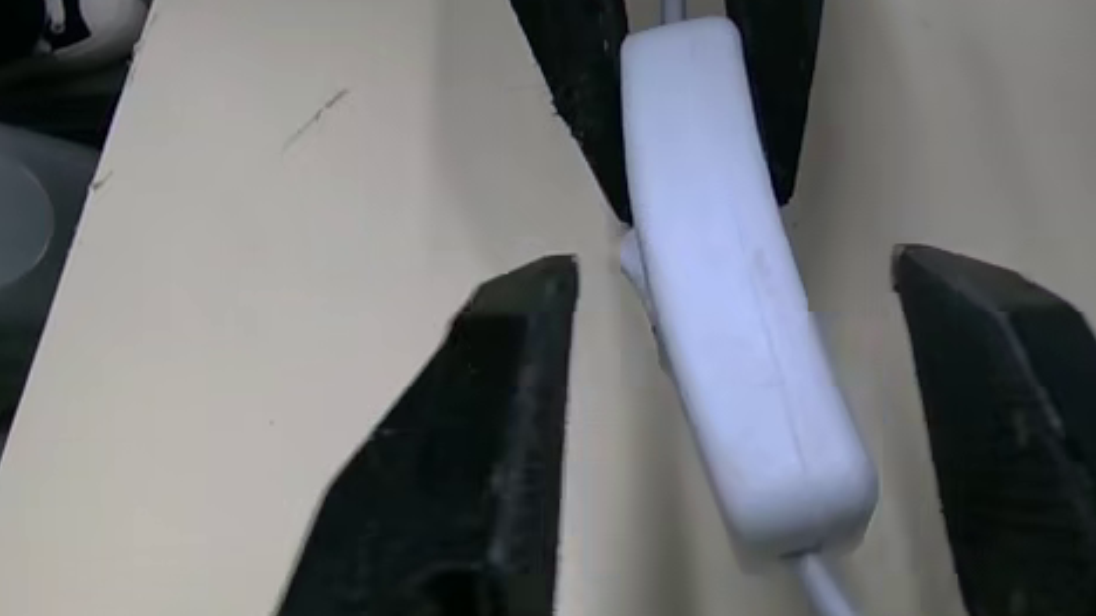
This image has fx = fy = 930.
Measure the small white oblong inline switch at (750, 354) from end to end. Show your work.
Real size ~ 5.5 cm
Edge pixels: (650, 32), (811, 548)
Size in pixels = sqrt((811 - 650)**2 + (548 - 32)**2) = 541 px
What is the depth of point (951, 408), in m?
0.092
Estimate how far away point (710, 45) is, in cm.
10.1
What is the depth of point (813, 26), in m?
0.110
